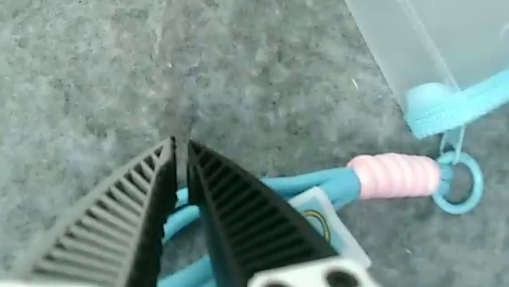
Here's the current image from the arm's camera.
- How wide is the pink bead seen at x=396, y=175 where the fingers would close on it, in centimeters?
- 1.5cm.
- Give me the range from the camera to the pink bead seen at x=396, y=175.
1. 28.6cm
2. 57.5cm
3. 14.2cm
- 3. 14.2cm
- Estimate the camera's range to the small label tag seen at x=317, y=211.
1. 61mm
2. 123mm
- 2. 123mm
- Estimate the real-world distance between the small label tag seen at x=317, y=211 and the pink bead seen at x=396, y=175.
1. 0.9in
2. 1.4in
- 2. 1.4in
